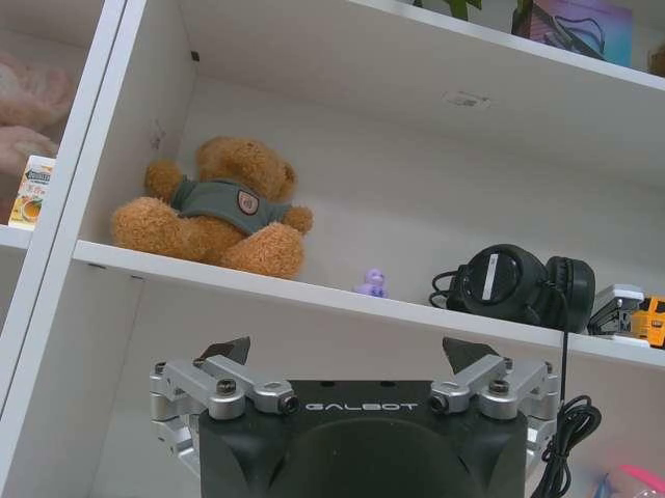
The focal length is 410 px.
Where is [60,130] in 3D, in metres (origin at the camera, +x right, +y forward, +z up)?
(-0.384, 0.582, 0.176)

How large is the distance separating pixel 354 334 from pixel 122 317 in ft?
1.091

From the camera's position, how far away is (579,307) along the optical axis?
0.462 metres

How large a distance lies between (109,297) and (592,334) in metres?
0.650

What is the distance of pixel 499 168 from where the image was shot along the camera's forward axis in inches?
28.44

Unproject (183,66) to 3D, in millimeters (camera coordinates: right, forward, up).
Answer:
(-208, 585, 269)

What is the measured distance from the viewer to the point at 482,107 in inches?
24.11

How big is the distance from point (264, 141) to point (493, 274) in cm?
40.4

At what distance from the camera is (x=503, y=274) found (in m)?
0.472

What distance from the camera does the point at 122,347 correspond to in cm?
56.1

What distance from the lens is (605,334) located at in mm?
559

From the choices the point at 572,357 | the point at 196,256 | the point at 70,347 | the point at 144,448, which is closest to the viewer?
the point at 70,347

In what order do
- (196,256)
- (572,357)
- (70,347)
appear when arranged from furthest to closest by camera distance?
(572,357), (196,256), (70,347)

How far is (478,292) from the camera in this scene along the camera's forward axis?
48.7cm

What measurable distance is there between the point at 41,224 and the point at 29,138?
0.639ft

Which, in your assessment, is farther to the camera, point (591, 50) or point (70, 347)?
point (591, 50)

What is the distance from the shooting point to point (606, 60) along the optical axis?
23.01 inches

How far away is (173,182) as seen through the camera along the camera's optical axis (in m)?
0.529

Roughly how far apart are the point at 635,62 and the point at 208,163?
79.3cm

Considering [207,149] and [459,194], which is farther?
[459,194]

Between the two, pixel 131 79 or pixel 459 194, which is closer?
pixel 131 79

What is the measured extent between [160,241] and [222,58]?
1.129 feet

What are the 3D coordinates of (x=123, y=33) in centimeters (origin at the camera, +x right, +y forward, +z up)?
(-20.8, 41.2, 22.4)
